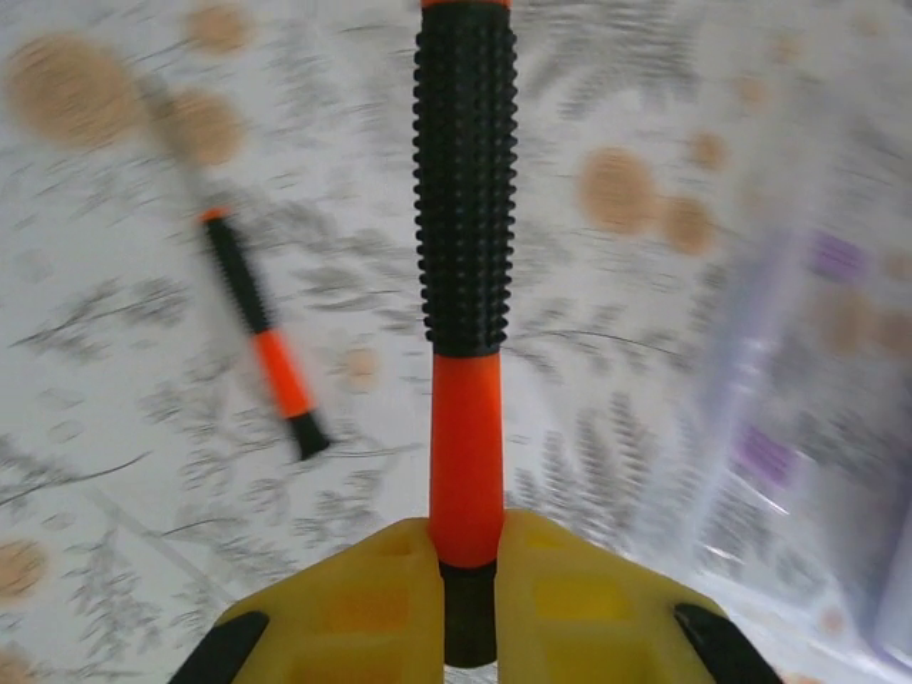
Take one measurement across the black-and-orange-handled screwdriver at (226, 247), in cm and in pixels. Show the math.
Real size ≈ 14.7 cm
Endpoints: (152, 77), (316, 452)
Size in pixels = sqrt((316 - 152)^2 + (452 - 77)^2) = 409 px
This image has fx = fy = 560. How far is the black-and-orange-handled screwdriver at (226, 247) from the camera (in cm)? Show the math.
Depth = focal length * real size / size in pixels = 560 * 14.7 / 409 = 20.1 cm
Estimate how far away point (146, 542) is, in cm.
19.3
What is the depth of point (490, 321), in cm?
7.7
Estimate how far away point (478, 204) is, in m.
0.073
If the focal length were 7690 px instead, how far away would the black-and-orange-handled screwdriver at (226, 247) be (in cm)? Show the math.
Depth = focal length * real size / size in pixels = 7690 * 14.7 / 409 = 276.4 cm
